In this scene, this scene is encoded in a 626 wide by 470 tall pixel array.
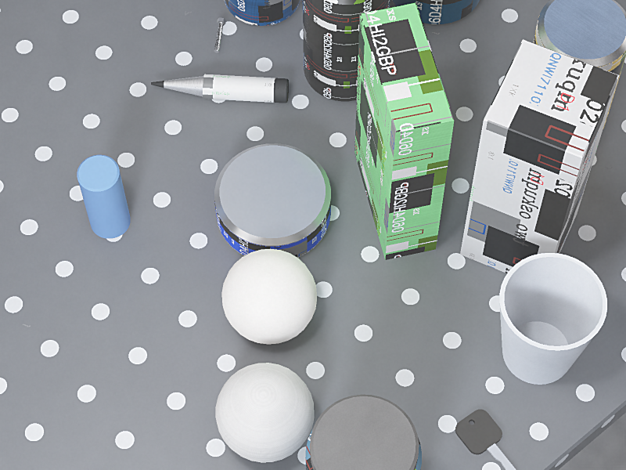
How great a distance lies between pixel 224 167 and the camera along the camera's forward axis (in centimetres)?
114.5

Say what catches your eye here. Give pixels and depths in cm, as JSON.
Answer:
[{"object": "bolt", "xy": [219, 33], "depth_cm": 123.2}, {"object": "box", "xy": [401, 129], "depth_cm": 98.4}]

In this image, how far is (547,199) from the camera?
1026 millimetres

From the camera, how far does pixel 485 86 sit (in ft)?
3.98

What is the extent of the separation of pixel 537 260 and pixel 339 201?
18.0 cm

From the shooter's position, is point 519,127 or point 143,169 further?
point 143,169

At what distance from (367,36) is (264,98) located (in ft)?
0.64

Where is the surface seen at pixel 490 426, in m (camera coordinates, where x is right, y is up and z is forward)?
(0.123, -0.132, 1.082)

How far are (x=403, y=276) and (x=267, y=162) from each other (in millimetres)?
129

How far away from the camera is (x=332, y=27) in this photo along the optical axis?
1.12 metres

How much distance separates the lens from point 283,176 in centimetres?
113.7

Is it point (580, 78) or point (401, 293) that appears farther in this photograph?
point (401, 293)

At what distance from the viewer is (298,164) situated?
1142mm

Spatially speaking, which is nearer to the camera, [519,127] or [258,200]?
[519,127]

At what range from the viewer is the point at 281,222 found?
1.12 m

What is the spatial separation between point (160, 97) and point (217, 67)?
0.05 meters

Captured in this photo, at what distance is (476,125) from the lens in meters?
1.20

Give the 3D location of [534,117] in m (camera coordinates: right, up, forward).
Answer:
(0.139, 0.074, 0.980)
